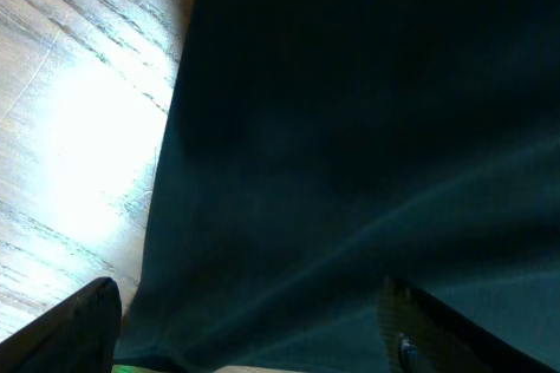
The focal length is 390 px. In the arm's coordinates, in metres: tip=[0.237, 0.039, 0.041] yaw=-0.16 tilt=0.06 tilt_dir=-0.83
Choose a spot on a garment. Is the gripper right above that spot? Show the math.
Garment: pixel (395, 141)
Going straight down, the gripper lands at: (240, 179)
Gap right in the image: about 0.055 m
Gap up in the image: about 0.016 m
Image right, in the arm's axes = (cos(yaw), sin(yaw)) = (cos(-0.16), sin(-0.16)) = (0.987, -0.159)
Image up, in the arm's axes = (-sin(yaw), cos(yaw)) = (0.159, 0.987)
Move = gap right * image right + gap up * image up = 0.055 * (0.987, -0.159) + 0.016 * (0.159, 0.987) = (0.057, 0.007) m
Goal = tip + move = (0.237, 0.039) + (0.057, 0.007) = (0.294, 0.046) m
Distance to move = sqrt(0.057^2 + 0.007^2) = 0.057 m
Lined up (within 0.02 m)? 0.057 >= 0.02, so no
